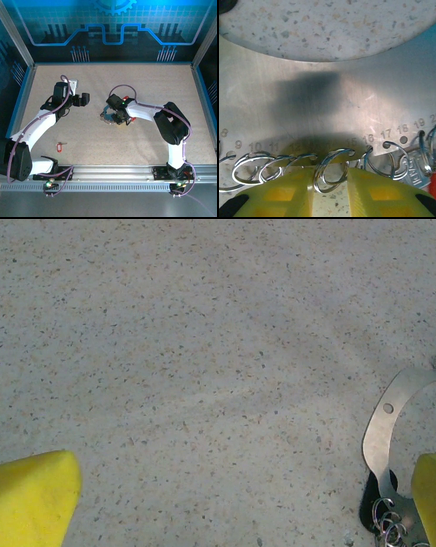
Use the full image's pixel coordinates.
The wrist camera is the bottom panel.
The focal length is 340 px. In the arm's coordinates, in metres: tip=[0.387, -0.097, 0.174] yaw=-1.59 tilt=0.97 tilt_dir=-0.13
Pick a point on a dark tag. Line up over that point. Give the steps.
Dark tag: at (371, 503)
Spot straight below the gripper: (207, 503)
Gap right in the picture ≈ 0.121 m
Gap up in the picture ≈ 0.001 m
Picture right, in the arm's axes = (cos(yaw), sin(yaw)) = (cos(-1.59), sin(-1.59)) = (-0.019, -1.000)
Picture up, in the arm's axes = (-sin(yaw), cos(yaw)) = (1.000, -0.019)
Move = gap right × picture right + gap up × picture up = 0.121 × (-0.019, -1.000) + 0.001 × (1.000, -0.019) = (-0.001, -0.121) m
Target = tip + move = (0.387, -0.097) + (-0.001, -0.121) = (0.386, -0.218) m
Distance to move = √((-0.001)² + (-0.121)²) = 0.121 m
Lined up before the move (within 0.02 m)? 0.121 ≥ 0.02, so no
